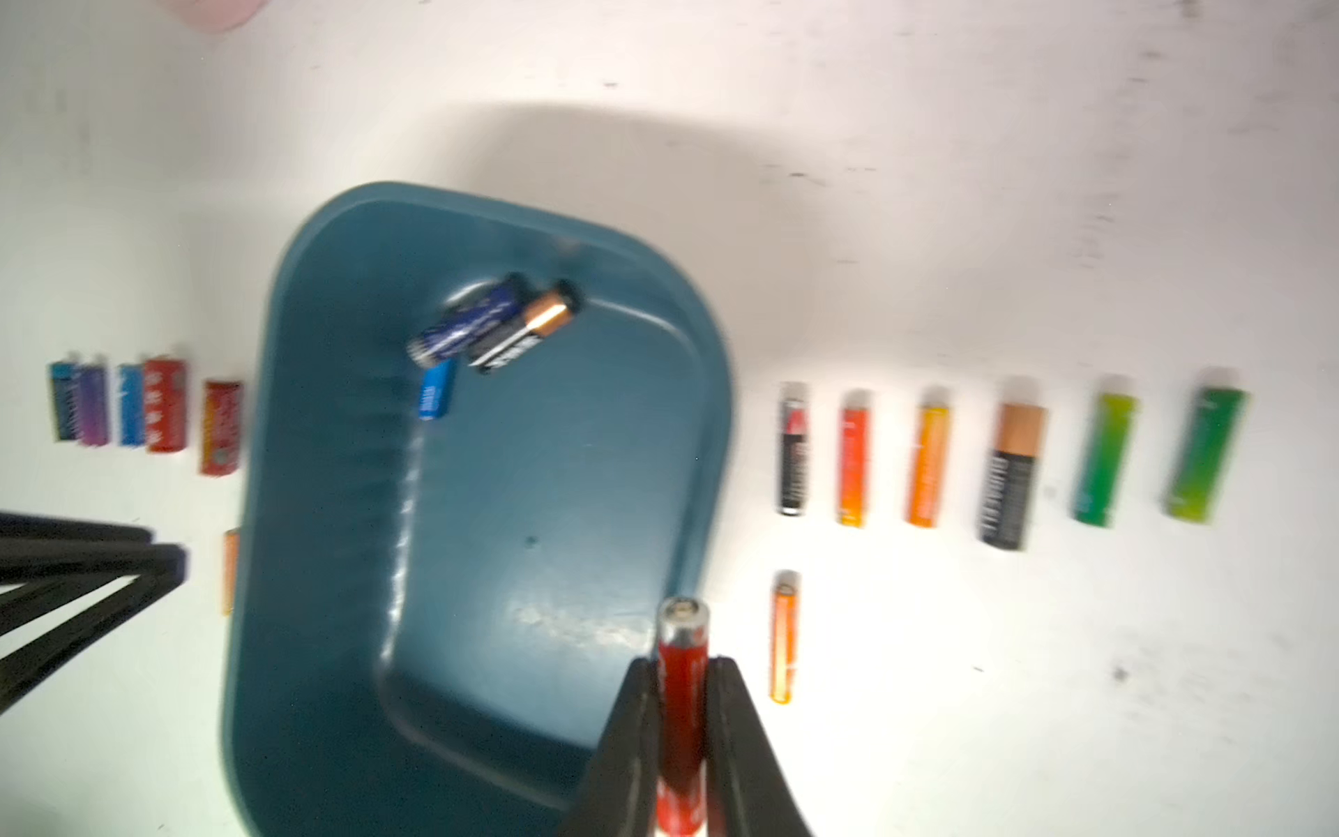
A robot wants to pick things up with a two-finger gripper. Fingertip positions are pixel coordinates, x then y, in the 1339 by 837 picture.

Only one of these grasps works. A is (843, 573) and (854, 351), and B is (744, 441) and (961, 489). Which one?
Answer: A

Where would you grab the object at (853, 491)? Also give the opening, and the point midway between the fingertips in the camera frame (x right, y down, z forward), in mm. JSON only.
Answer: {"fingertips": [[840, 560], [861, 364]], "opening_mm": 72, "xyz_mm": [71, 17, 182]}

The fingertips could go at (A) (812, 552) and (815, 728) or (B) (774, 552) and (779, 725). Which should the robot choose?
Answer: B

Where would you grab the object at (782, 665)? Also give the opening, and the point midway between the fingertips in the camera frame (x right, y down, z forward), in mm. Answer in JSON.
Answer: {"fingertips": [[780, 746], [786, 529]], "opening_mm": 87, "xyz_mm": [47, 85, 192]}

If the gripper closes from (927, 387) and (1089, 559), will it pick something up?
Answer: No

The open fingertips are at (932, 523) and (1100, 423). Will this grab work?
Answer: No

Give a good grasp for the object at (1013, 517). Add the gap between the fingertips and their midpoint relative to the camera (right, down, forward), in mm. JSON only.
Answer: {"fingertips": [[994, 582], [1015, 360]], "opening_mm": 76, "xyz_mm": [122, 19, 170]}

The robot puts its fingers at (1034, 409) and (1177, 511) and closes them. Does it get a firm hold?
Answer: No

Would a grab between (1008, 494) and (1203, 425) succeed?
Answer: No

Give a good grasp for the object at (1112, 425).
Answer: [[1089, 552], [1115, 365]]

